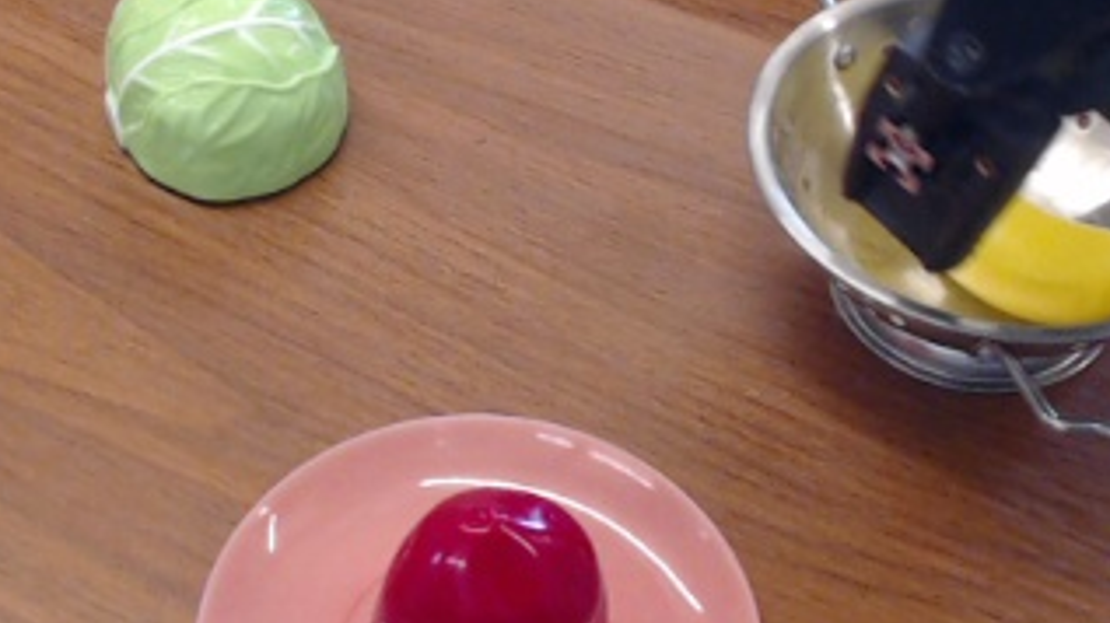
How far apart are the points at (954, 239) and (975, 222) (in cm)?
0.8
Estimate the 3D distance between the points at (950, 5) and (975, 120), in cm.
2.0
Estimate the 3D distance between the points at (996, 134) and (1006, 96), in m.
0.007
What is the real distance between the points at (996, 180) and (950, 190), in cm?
1.1
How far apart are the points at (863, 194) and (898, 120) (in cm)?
4.5
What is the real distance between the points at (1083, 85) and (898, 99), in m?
0.078
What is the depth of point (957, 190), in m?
0.351
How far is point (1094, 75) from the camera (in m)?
0.406
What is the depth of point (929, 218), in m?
0.374
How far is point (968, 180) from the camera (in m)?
0.347
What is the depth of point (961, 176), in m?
0.348
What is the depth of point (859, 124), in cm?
36.0
